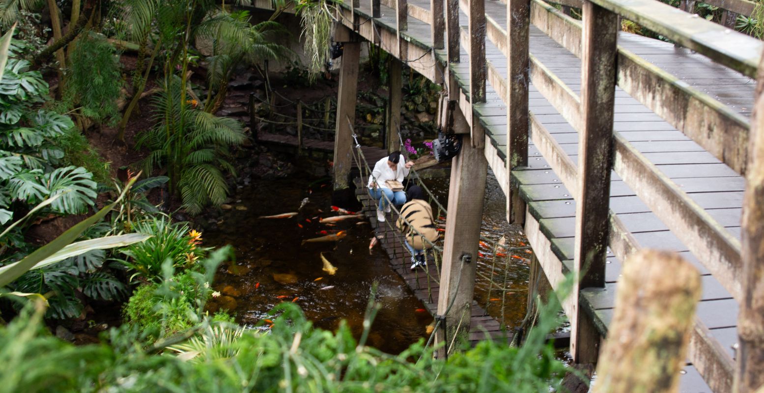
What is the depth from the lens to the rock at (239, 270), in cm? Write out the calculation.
Edges: (227, 268), (250, 271)
True span across the view ~ 27.7 cm
Span in pixels = sqrt((250 - 227)**2 + (271 - 268)**2) = 23 px
Focal length ~ 650 px
Distance = focal length * true span / span in pixels = 650 * 27.7 / 23 = 782.8 cm
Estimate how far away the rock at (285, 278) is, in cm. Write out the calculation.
Edges: (273, 278), (297, 278)
True span across the view ~ 28.4 cm
Span in pixels = 297 - 273 = 24 px
Distance = focal length * true span / span in pixels = 650 * 28.4 / 24 = 769.2 cm
